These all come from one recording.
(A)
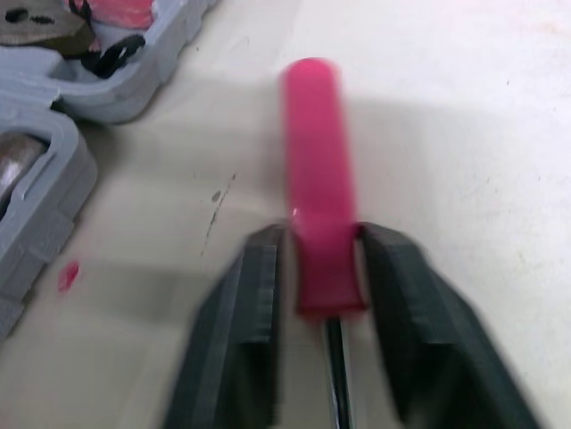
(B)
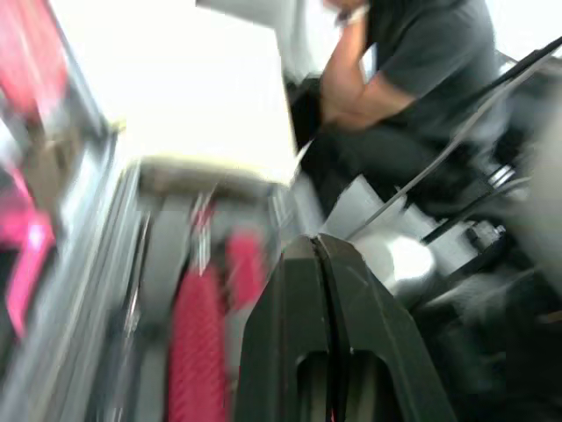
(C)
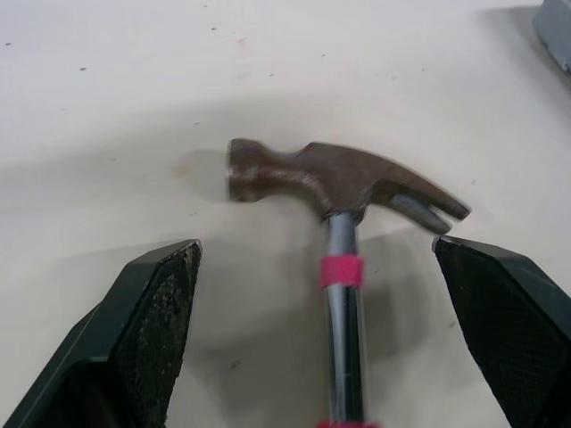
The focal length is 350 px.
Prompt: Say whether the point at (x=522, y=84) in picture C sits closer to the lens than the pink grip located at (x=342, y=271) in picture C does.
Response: No

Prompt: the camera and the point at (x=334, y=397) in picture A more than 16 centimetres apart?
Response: No

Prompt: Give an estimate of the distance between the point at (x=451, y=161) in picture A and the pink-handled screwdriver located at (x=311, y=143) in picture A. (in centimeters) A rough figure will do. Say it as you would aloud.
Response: Five centimetres

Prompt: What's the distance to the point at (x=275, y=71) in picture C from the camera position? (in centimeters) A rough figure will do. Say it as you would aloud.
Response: Fifteen centimetres

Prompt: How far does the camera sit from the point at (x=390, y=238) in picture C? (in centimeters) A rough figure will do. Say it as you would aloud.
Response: Twelve centimetres

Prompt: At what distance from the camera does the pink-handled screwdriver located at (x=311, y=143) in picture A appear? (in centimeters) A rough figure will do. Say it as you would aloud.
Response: Eleven centimetres

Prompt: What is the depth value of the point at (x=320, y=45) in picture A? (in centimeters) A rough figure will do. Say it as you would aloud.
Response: Fifteen centimetres

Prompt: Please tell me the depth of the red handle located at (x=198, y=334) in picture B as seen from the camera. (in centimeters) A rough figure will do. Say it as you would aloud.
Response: Fourteen centimetres

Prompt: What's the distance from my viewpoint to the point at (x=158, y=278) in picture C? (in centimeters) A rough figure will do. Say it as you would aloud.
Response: Seven centimetres

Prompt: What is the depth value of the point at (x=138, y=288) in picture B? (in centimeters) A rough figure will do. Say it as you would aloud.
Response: Fifteen centimetres

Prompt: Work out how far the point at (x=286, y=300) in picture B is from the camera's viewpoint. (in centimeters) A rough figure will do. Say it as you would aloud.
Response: Seven centimetres

